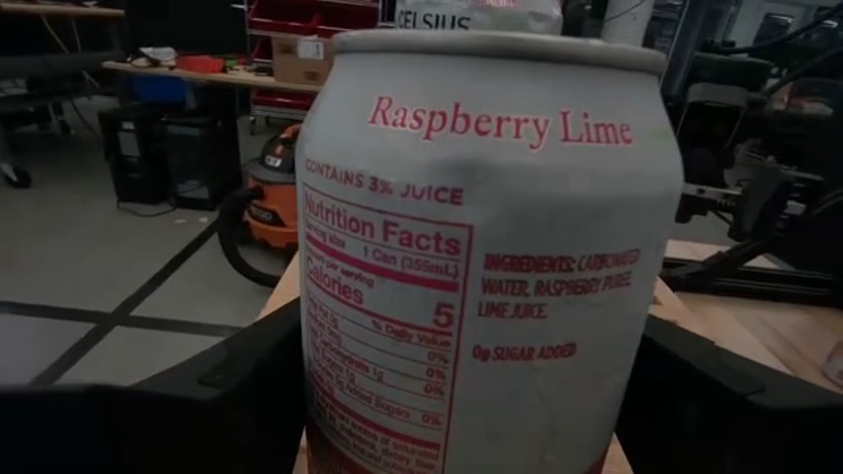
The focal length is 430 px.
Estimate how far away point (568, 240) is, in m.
0.052
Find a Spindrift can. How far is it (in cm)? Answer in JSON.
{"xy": [488, 250], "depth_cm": 5.2}
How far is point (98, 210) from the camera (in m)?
2.372
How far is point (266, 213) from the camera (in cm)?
205.4
